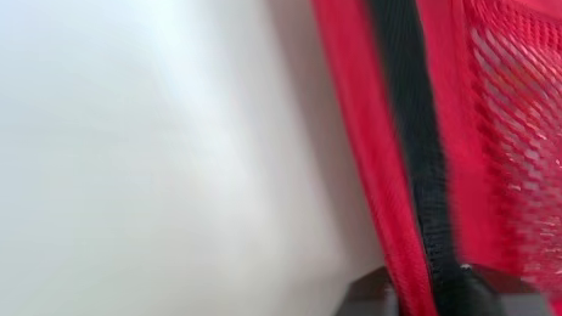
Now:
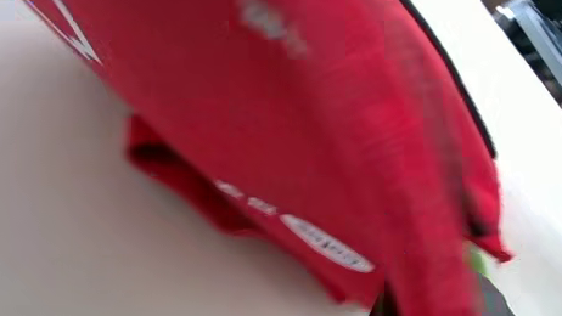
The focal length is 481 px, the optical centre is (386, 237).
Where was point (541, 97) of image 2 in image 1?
out of view
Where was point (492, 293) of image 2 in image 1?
on the gripper
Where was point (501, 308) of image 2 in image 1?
on the gripper
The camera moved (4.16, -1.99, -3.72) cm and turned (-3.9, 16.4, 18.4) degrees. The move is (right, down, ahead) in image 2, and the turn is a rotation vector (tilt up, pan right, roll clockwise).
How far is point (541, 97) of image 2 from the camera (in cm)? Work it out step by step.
Same point in image 1: out of view, so can't triangulate
Estimated depth ≈ 72.3 cm
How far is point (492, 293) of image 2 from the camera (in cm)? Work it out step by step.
Same point in image 1: it moves with the camera, so can't triangulate
Estimated depth ≈ 7.7 cm
